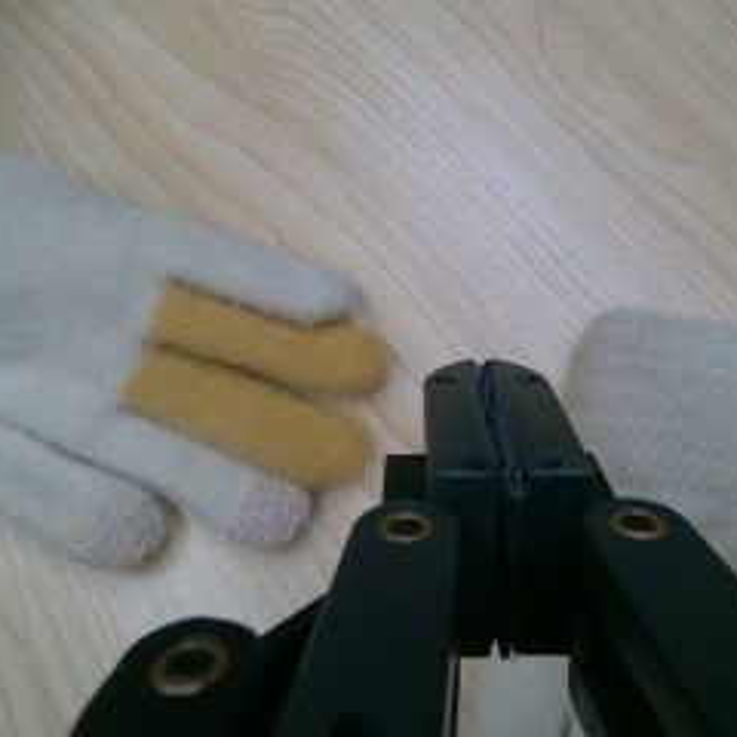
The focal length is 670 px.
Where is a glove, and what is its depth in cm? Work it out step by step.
Location: (72, 348)
Opposite edges: (0, 515), (116, 201)
Apparent size = √((116 − 0)² + (515 − 201)²) = 335 px
Physical size ≈ 9.2 cm
Depth = focal length × physical size ÷ apparent size = 670 × 9.2 ÷ 335 = 18.4 cm
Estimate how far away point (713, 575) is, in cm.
6.2
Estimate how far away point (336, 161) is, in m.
0.21
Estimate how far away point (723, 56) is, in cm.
22.4
